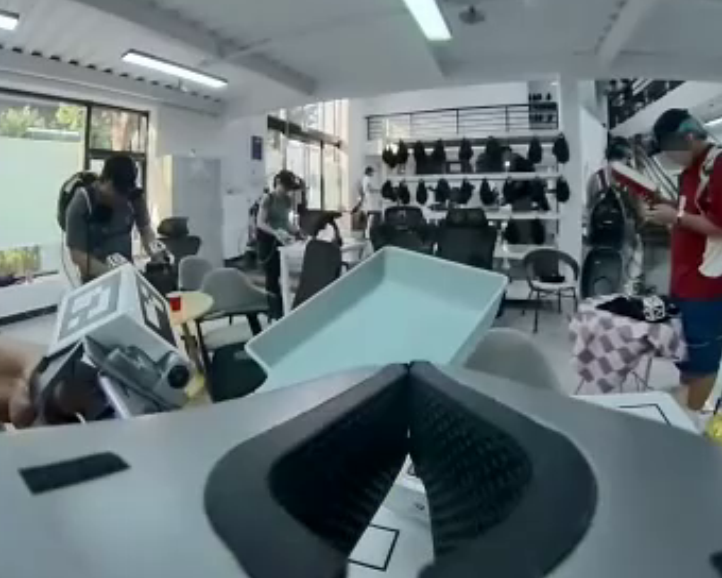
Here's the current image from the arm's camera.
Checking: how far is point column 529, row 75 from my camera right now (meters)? Approximately 2.834 meters.
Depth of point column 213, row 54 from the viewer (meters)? Looks like 2.584 meters.
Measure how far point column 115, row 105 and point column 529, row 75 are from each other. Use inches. About 218.7 inches, straight-line.
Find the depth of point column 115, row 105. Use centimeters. Roughly 354.3 centimeters from the viewpoint.
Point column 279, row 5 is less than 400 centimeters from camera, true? Yep.
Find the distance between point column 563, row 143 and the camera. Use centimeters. It's roughly 246.8 centimeters from the lens.
